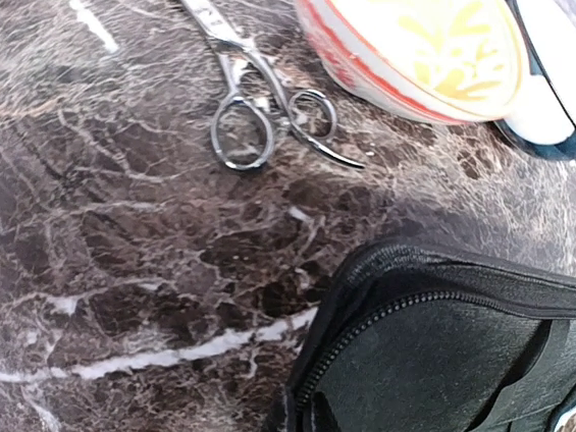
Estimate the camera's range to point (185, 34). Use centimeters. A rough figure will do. About 13 cm.
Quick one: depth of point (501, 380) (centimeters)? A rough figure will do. About 14 cm.
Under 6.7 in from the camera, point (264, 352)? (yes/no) Yes.
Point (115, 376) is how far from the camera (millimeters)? About 105 mm.
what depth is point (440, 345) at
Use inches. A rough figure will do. About 5 in.
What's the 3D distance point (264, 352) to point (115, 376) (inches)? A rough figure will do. About 2 in.
